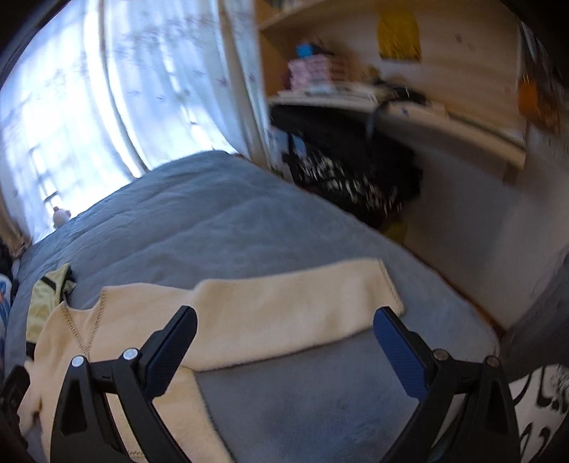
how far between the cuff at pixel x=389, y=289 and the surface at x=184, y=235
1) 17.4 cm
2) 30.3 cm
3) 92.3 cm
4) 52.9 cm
4

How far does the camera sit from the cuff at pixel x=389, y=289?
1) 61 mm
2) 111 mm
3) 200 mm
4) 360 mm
4

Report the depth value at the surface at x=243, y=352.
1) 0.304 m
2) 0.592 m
1

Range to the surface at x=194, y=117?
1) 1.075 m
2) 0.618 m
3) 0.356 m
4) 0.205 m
1

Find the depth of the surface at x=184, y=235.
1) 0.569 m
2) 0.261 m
1

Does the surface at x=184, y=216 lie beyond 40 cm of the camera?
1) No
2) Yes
2

